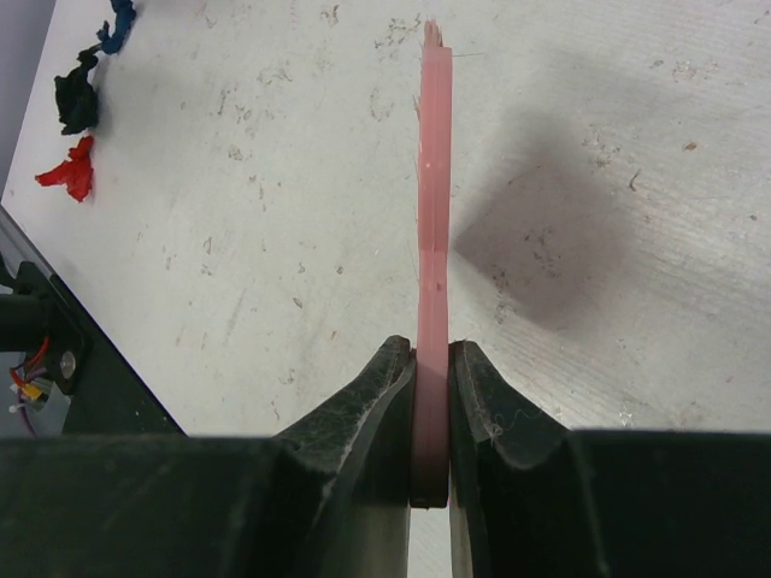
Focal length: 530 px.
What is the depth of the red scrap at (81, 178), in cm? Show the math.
Physical size: about 4.3 cm
Opposite edges: (66, 160), (91, 190)
Size in pixels = sqrt((91 - 66)^2 + (190 - 160)^2) = 39 px
Distance = focal length * physical size / size in pixels = 530 * 4.3 / 39 = 58.4 cm
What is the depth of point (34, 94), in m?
0.669
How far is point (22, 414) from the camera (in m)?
0.608
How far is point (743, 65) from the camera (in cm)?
22.9
